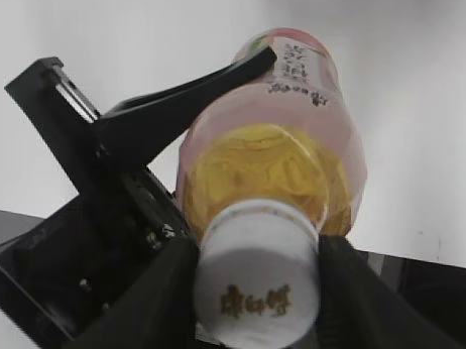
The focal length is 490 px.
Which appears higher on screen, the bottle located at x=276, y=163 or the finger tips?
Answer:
The bottle located at x=276, y=163 is higher in the image.
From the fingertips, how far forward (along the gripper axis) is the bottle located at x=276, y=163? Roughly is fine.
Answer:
About 2 cm along the axis.
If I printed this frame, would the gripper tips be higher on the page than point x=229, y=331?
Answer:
Yes.
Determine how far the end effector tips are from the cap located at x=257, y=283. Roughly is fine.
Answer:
Approximately 2 cm.
